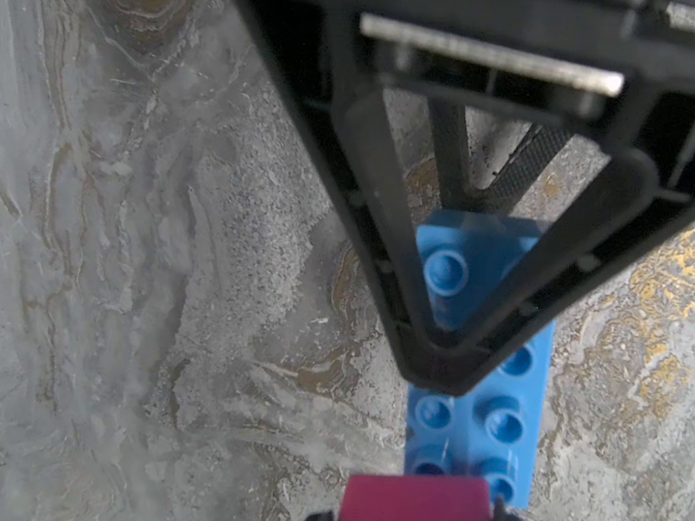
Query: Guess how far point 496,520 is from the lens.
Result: I'd estimate 0.08 m.
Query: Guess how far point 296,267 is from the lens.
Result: I'd estimate 0.20 m.
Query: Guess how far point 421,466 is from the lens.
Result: I'd estimate 0.11 m.
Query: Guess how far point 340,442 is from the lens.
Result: I'd estimate 0.22 m.
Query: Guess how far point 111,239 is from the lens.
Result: I'd estimate 0.23 m.
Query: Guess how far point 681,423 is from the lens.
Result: I'd estimate 0.16 m.
